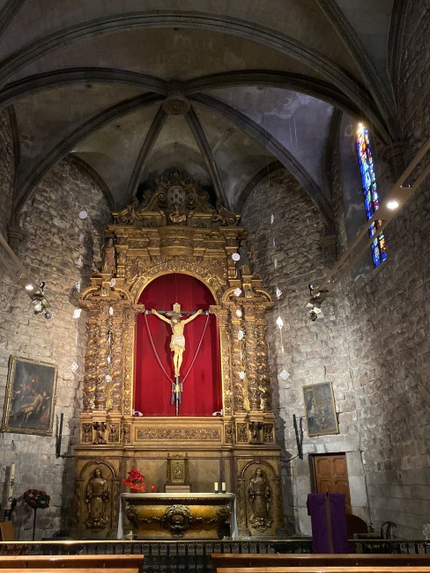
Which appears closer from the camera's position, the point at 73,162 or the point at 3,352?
the point at 3,352

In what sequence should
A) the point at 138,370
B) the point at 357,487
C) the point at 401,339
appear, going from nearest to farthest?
the point at 401,339 → the point at 357,487 → the point at 138,370

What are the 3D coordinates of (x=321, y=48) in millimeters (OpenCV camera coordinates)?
(2347, -5267, 11539)

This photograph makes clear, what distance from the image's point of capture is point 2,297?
12.6 meters

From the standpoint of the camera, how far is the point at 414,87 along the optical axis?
9.86 m

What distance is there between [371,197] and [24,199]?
9038mm

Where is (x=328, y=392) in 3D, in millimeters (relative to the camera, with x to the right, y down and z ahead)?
(2877, 2689, 13370)

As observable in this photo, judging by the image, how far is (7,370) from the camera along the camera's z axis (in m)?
12.4

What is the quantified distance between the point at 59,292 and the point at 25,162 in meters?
3.72

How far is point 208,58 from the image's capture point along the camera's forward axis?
13653 mm

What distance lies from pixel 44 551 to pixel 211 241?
9377 millimetres

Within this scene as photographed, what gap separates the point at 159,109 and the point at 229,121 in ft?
7.19

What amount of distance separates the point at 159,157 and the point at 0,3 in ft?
25.8

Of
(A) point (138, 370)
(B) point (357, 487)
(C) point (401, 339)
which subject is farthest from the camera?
(A) point (138, 370)

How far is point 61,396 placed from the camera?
13.7 metres

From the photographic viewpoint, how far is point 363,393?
1233 cm

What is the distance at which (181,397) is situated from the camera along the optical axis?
14624mm

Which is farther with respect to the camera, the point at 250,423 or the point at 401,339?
the point at 250,423

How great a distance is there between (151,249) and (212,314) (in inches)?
107

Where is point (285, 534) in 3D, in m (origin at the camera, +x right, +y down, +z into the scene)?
(1.68, 5.91, 12.51)

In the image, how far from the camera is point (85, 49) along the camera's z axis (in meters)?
12.6

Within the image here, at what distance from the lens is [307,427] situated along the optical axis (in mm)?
13546
